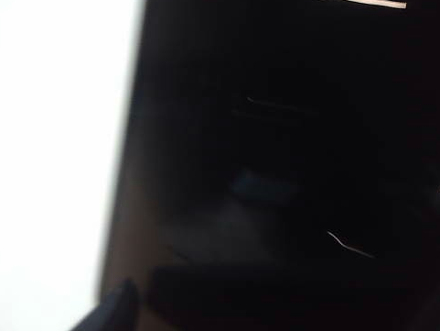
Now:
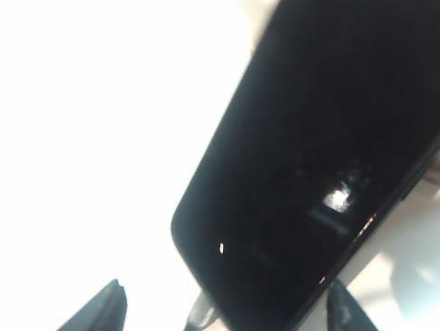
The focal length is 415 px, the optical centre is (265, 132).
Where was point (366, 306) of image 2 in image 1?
on the gripper
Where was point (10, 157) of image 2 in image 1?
out of view
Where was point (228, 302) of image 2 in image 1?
out of view
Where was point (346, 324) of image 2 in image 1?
on the gripper
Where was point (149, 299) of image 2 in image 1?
out of view
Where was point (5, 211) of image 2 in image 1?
out of view
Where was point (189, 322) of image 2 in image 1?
out of view
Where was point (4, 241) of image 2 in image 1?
out of view
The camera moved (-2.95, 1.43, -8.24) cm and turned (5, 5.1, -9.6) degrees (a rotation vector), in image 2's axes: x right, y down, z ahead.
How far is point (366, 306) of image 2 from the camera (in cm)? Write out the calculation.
Match in image 1: it moves with the camera, so can't triangulate
Estimated depth ≈ 8.6 cm
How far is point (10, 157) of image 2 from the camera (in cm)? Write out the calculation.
Match in image 1: out of view, so can't triangulate
Estimated depth ≈ 33.6 cm
